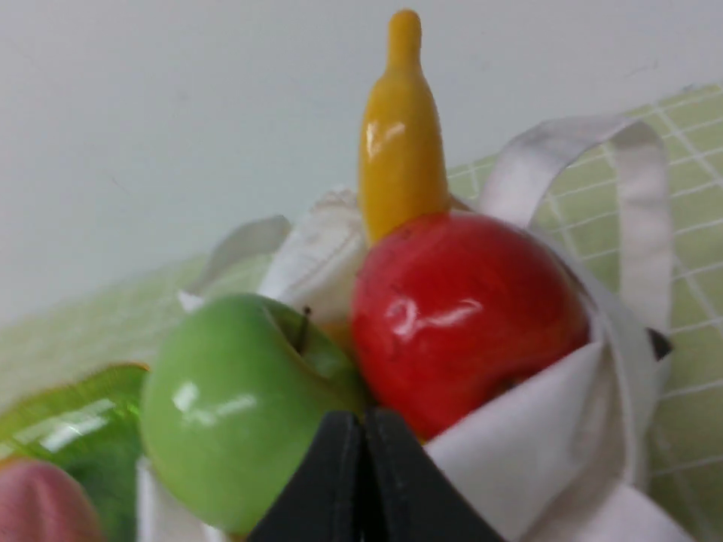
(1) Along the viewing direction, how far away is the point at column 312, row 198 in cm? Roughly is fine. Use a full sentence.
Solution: The camera sees the point at column 312, row 198 at a depth of 61 centimetres.
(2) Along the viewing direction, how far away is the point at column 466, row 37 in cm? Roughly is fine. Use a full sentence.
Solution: The camera sees the point at column 466, row 37 at a depth of 52 centimetres.
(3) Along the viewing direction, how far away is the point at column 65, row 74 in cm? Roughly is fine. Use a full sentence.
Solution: The camera sees the point at column 65, row 74 at a depth of 55 centimetres.
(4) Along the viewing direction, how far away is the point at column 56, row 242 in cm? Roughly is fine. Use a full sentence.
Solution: The camera sees the point at column 56, row 242 at a depth of 64 centimetres.
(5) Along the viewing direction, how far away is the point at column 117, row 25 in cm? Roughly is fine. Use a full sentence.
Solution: The camera sees the point at column 117, row 25 at a depth of 53 centimetres.
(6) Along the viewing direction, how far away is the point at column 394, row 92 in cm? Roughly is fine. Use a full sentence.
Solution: The camera sees the point at column 394, row 92 at a depth of 24 centimetres.
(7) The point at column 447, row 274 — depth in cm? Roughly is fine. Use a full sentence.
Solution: Relative to the camera, the point at column 447, row 274 sits at a depth of 21 centimetres.
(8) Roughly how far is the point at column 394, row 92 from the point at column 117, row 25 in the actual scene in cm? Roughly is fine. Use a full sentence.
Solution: The estimated distance from the point at column 117, row 25 to the point at column 394, row 92 is 37 centimetres.
